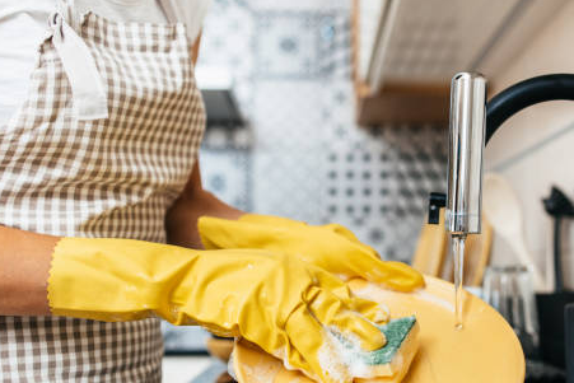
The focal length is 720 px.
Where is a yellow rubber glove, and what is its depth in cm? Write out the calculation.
Location: (219, 297)
Endpoints: (54, 264), (382, 335)
Span in pixels = sqrt((382 - 54)^2 + (335 - 264)^2) = 336 px
True span ≈ 28.5 cm
Depth = focal length * true span / span in pixels = 720 * 28.5 / 336 = 61.1 cm
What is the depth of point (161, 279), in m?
0.61
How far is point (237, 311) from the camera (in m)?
0.61
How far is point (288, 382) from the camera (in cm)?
61.5
